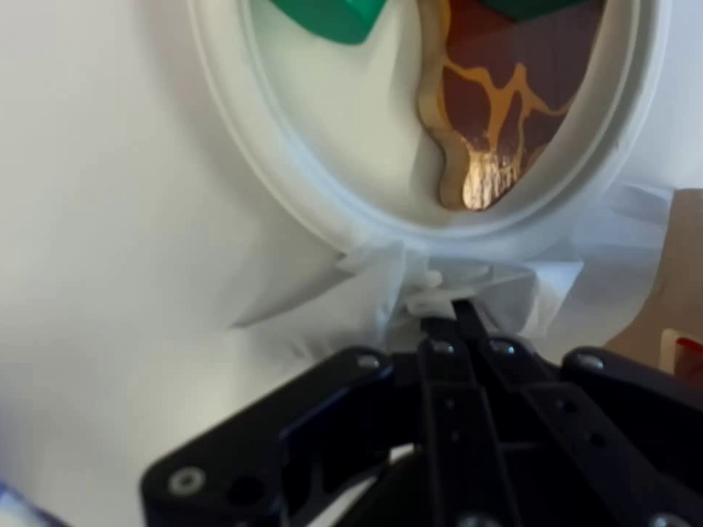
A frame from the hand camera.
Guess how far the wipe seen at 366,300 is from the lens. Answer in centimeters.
15.5 cm
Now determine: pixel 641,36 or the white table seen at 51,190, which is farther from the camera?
pixel 641,36
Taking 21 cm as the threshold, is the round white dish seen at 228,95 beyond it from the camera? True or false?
false
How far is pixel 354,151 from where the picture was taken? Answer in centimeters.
15.4 cm
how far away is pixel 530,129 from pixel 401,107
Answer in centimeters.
4.1 cm
